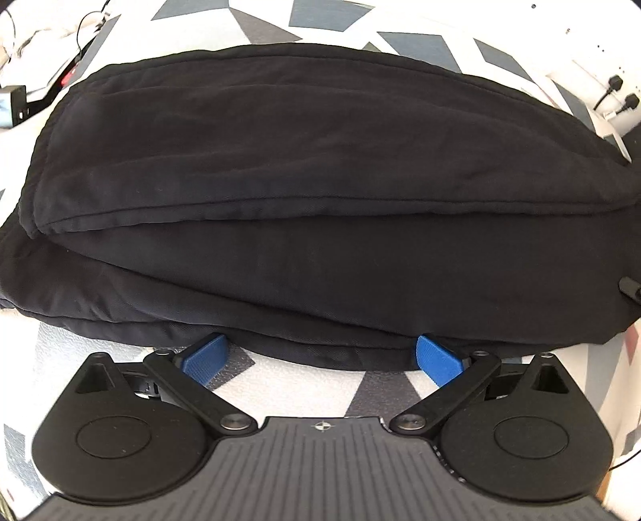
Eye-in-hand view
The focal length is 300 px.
The depth offset of pixel (220, 100) relative to pixel (172, 417) is 88 mm.
The z-distance from the camera to pixel (154, 39) is 228 mm.
Looking through the camera, pixel (189, 119) is about 138 mm away.
From pixel (154, 39) to pixel (220, 100) it is 231 mm.
